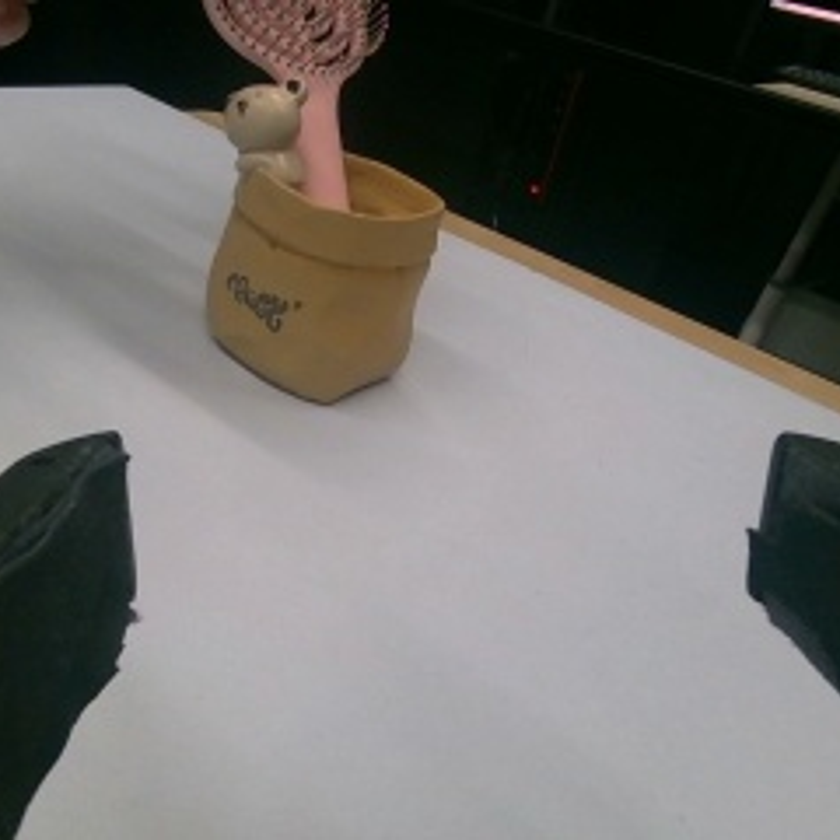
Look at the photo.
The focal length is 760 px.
[INFO] the small tan pouch-shaped holder at x=316, y=274 ↔ the pink hairbrush at x=306, y=40 distance (mm): 104
[INFO] width across the small tan pouch-shaped holder at x=316, y=274 (mm): 77
